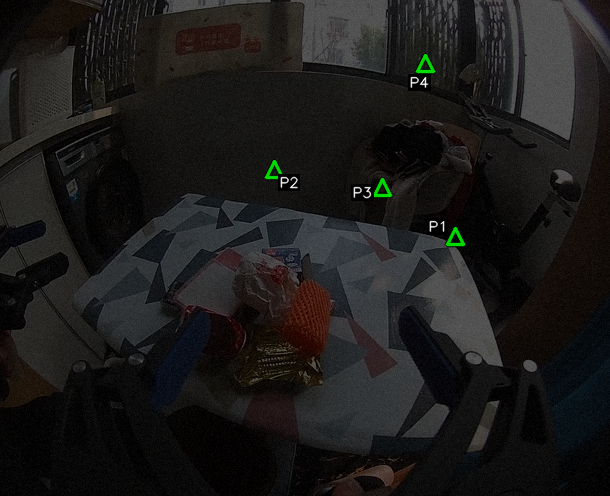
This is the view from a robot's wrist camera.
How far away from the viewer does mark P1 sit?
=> approximately 1237 millimetres
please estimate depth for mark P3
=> approximately 1101 millimetres
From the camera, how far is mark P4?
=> approximately 1182 millimetres
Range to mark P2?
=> approximately 1310 millimetres
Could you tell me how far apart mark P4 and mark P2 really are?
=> approximately 1413 millimetres
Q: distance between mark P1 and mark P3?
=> approximately 610 millimetres
